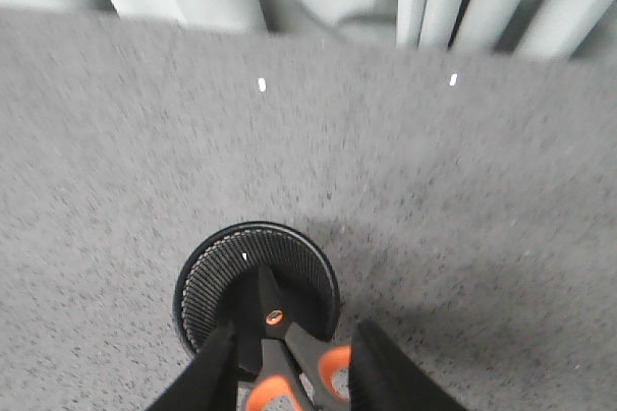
Lateral shift needed to align the end effector with the scissors at column 287, row 343, in cm? Just the number. Use signs: + is right.

-0.3

How far is the scissors at column 287, row 343 in front of your fingers, counting only the direction they point, in cm? Just the number.

11.1

